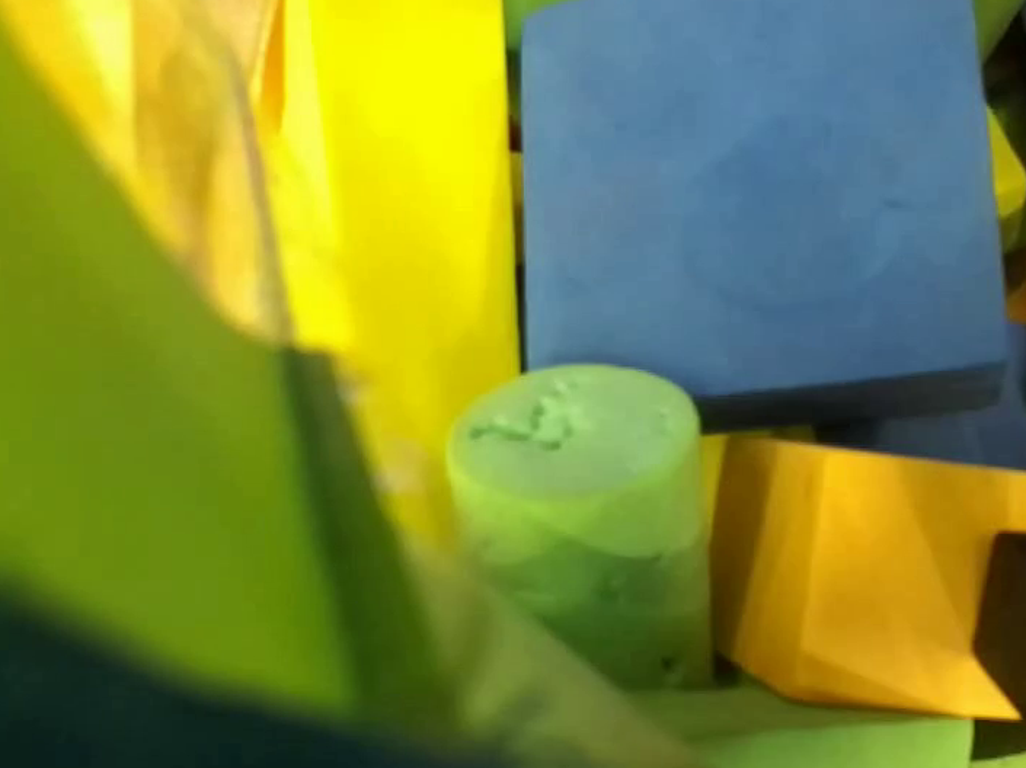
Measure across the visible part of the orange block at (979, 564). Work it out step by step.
Real size ~ 3.8 cm
Edges: (960, 718), (991, 468)
Size in the image = sqrt((991 - 960)**2 + (718 - 468)**2) = 252 px
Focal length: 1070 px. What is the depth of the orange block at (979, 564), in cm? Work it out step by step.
Distance = focal length * real size / size in the image = 1070 * 3.8 / 252 = 16.1 cm
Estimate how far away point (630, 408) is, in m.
0.165
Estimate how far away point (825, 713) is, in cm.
15.9
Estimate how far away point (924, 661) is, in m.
0.161
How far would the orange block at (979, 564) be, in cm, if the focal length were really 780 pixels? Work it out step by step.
Distance = focal length * real size / size in the image = 780 * 3.8 / 252 = 11.8 cm
